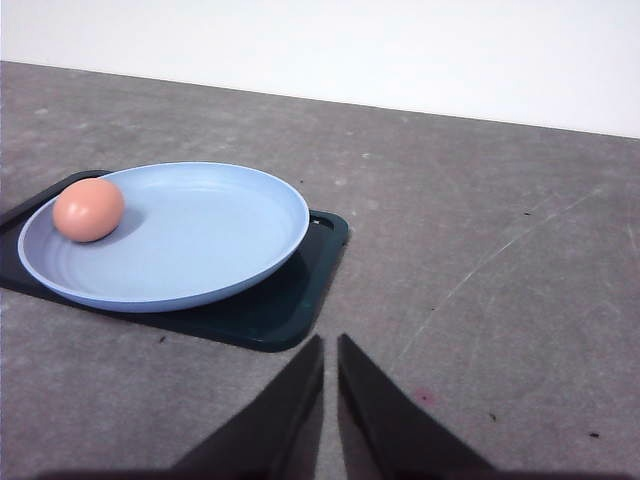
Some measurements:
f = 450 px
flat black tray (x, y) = 270,310
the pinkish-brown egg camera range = 12.8 inches
